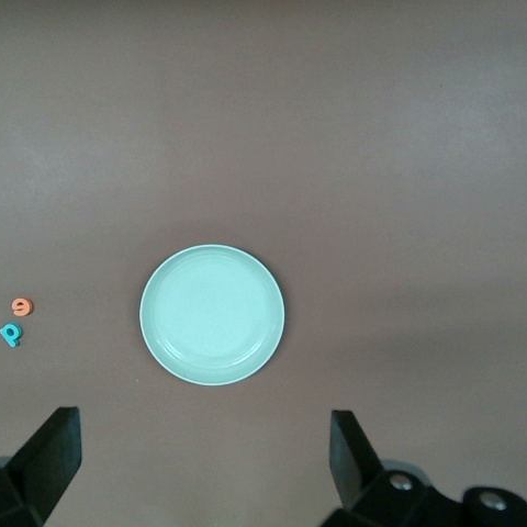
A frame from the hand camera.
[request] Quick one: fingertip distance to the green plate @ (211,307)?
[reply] 437mm
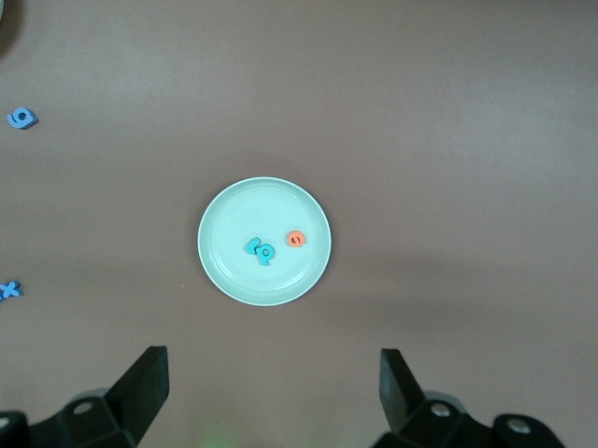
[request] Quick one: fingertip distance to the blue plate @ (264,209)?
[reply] 396mm
